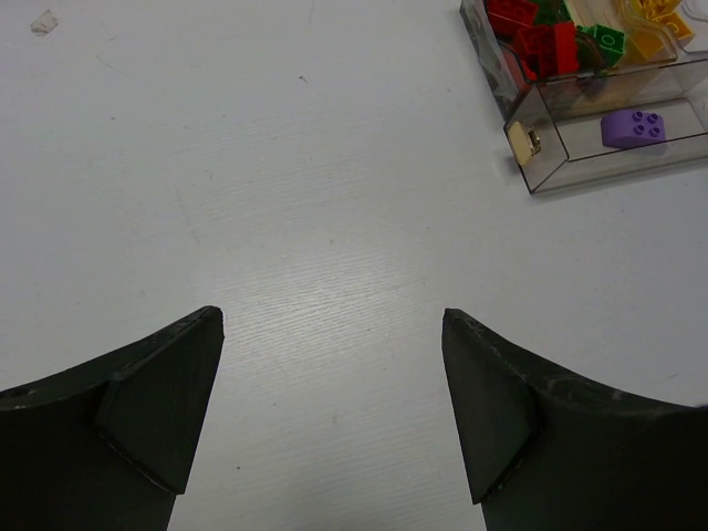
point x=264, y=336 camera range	0.362 m.
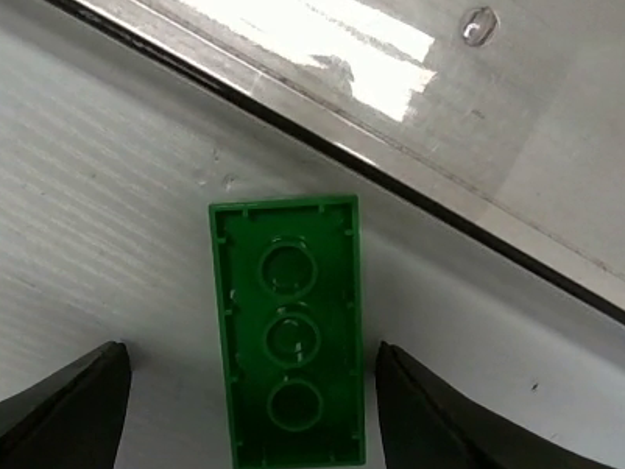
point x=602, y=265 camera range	0.149 m.
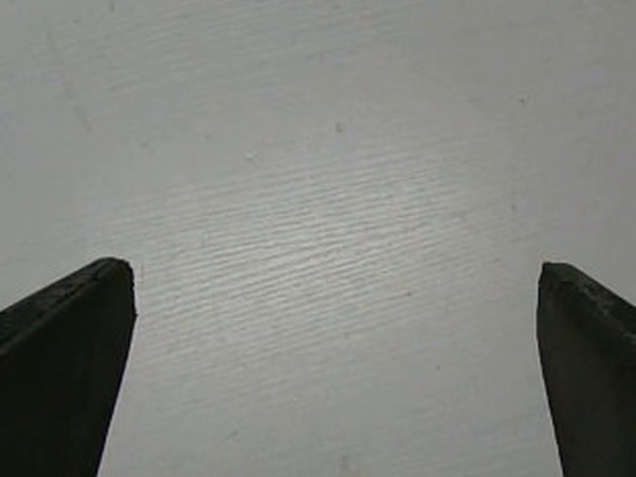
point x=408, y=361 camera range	0.357 m.
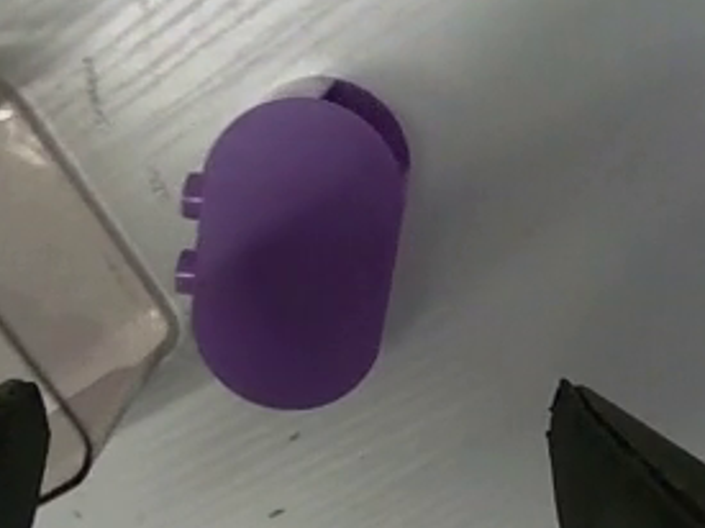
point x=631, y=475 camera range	0.115 m.
